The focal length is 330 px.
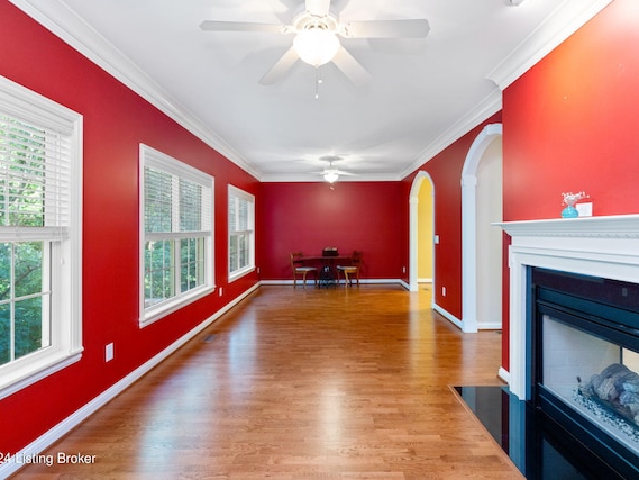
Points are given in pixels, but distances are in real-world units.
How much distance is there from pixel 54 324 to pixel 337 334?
281 cm

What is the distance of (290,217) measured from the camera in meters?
8.10

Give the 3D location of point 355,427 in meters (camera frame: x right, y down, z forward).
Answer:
(0.24, 1.22, 2.13)

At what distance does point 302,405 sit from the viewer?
7.93 feet

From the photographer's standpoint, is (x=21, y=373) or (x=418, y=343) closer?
(x=21, y=373)

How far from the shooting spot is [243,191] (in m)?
6.30

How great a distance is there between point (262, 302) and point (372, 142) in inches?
133

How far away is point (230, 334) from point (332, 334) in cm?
128

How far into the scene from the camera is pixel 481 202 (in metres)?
4.17

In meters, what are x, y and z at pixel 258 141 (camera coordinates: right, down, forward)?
(-0.89, -1.47, 4.92)

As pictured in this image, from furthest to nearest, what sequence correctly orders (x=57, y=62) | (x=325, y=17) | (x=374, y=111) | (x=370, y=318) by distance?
1. (x=370, y=318)
2. (x=374, y=111)
3. (x=57, y=62)
4. (x=325, y=17)

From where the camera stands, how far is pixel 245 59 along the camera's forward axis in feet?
8.39

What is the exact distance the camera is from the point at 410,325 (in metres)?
4.43

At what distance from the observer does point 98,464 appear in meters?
1.84

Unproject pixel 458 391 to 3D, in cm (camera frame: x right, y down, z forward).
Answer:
(111, 120, 257)

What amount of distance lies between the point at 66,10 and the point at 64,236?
53.3 inches

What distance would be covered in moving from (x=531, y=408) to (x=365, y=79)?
2557mm

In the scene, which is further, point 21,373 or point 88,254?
point 88,254

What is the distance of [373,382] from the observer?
108 inches

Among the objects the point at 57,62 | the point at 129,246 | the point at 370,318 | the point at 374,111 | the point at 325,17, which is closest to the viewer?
the point at 325,17

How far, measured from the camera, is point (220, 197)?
5.06m

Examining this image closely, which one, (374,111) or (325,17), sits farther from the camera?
(374,111)

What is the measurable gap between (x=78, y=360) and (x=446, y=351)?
321 centimetres
